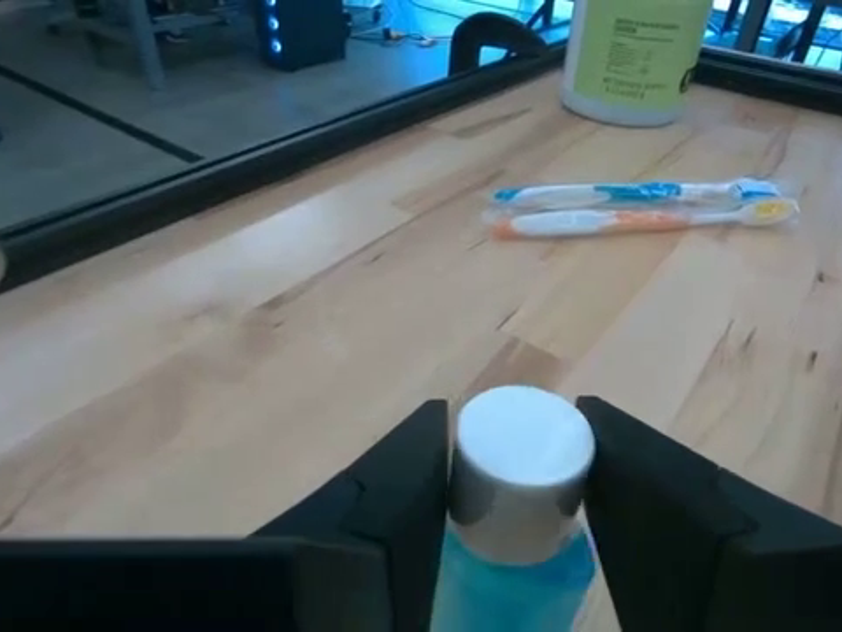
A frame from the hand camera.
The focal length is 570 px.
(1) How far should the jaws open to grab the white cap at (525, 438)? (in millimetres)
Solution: It's about 19 mm across.
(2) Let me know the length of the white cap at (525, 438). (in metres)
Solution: Approximately 0.03 m.
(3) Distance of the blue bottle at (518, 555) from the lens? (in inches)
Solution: Roughly 4 in.
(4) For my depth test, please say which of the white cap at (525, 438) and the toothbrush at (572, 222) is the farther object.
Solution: The toothbrush, by depth.
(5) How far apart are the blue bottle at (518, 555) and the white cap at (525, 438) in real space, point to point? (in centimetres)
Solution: About 2 cm.
